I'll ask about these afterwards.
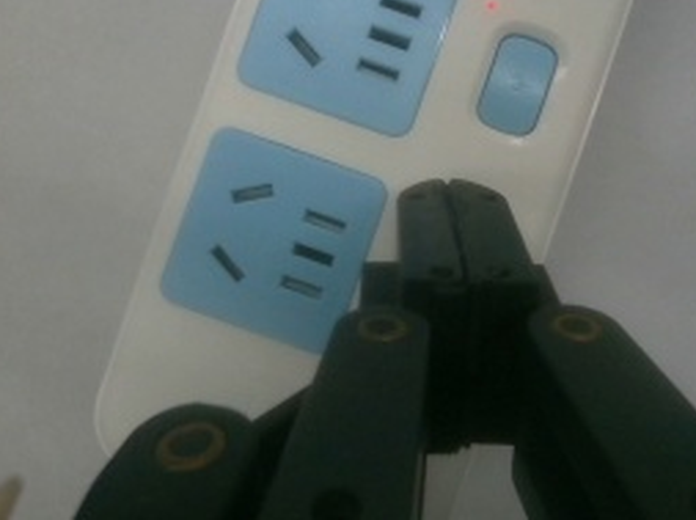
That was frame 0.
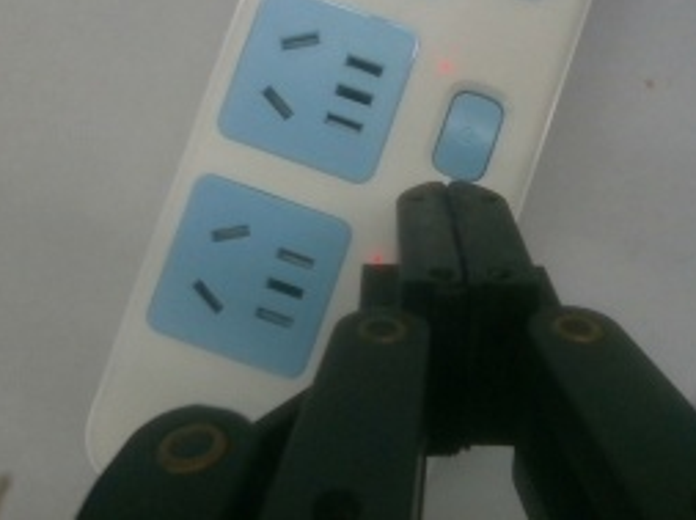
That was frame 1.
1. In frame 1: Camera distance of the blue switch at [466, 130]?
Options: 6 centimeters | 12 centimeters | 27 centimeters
12 centimeters
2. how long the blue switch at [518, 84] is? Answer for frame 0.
2 centimeters
